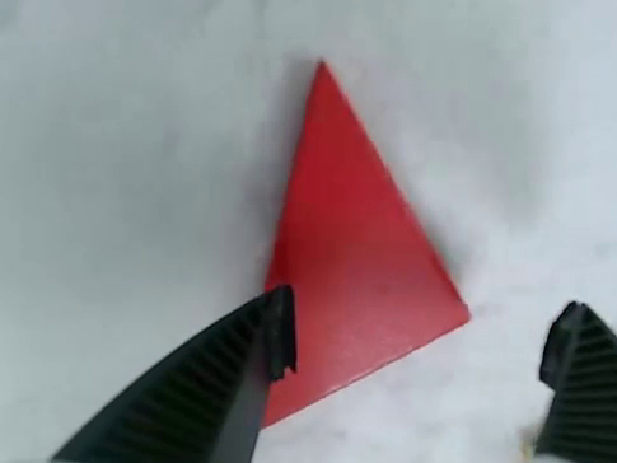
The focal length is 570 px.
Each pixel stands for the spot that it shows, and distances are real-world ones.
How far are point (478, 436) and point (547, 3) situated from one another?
113mm

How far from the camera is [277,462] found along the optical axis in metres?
0.165

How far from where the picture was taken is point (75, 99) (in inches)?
5.04

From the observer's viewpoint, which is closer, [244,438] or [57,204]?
[244,438]

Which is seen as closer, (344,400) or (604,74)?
(604,74)

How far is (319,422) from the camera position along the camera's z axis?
0.159 meters

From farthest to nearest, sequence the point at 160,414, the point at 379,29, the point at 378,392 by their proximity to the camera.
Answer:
the point at 378,392, the point at 379,29, the point at 160,414

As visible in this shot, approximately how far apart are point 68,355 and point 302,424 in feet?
0.213

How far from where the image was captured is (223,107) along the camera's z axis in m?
0.128

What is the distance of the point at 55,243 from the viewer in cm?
14.1

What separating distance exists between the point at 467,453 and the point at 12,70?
150 millimetres

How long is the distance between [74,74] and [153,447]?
0.082 meters

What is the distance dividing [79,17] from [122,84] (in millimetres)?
16

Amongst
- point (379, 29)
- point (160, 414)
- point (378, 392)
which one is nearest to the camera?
point (160, 414)

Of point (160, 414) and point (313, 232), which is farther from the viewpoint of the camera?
point (313, 232)

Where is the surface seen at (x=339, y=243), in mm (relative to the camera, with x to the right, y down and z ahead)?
(7, 3, 135)

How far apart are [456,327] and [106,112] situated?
9.7 cm

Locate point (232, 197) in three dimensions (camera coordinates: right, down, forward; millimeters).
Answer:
(-18, -8, 136)

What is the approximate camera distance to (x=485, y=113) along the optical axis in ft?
0.418

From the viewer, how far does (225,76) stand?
0.125 metres

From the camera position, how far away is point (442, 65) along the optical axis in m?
0.124

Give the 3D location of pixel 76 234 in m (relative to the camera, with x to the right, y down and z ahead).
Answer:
(-0.056, 0.001, 0.140)

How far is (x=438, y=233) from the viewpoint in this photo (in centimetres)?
13.8
